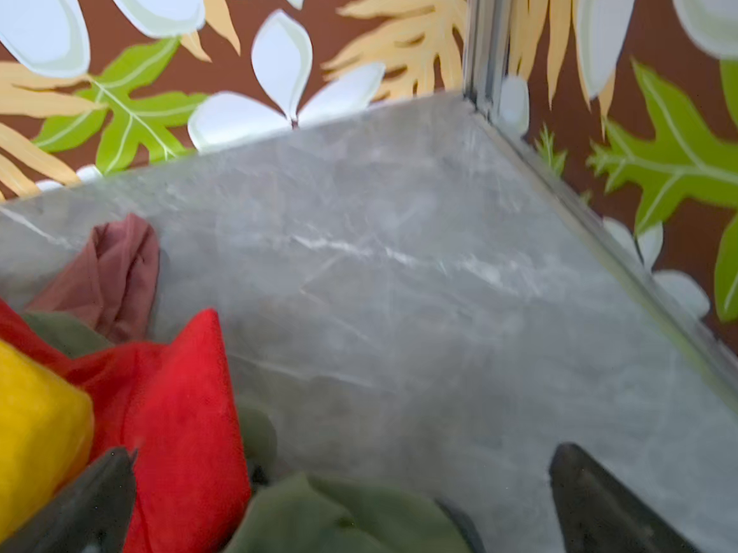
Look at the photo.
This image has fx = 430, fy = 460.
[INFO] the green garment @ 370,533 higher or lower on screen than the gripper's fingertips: lower
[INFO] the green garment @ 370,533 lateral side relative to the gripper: right
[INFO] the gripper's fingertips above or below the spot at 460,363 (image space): below
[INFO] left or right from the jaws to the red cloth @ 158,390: left
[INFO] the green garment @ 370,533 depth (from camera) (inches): 7
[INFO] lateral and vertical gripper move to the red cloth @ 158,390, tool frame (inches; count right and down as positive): -3, 2
